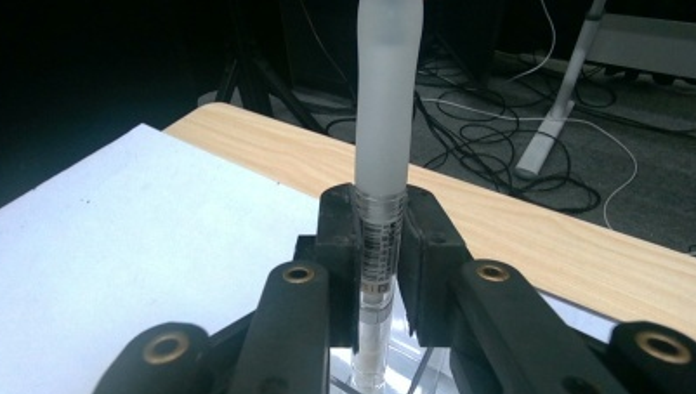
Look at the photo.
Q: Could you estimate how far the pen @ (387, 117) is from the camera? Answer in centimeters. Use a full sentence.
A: The camera is separated from the pen @ (387, 117) by 7.9 cm.
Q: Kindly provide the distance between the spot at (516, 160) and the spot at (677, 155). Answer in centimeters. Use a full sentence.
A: The distance of the spot at (516, 160) from the spot at (677, 155) is about 52.4 cm.
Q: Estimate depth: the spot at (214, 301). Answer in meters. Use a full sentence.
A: The estimated depth of the spot at (214, 301) from the camera is 0.248 m.
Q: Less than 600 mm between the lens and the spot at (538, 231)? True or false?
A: True
